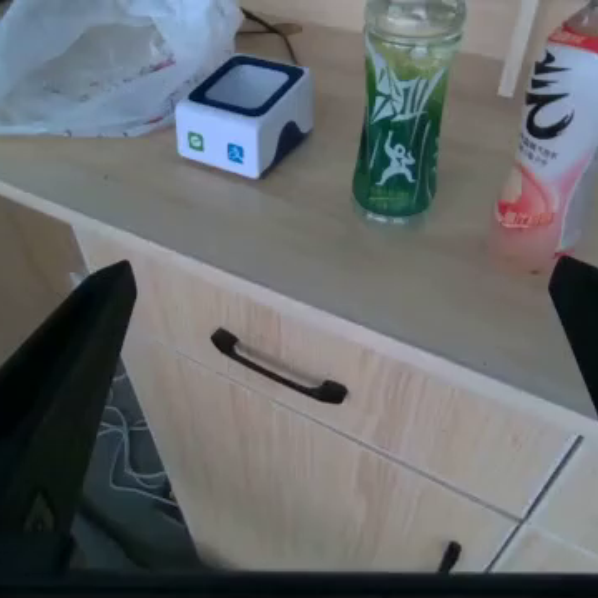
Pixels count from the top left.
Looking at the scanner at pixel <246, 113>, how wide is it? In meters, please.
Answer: roughly 0.135 m
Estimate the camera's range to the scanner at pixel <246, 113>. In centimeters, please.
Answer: roughly 49.1 cm
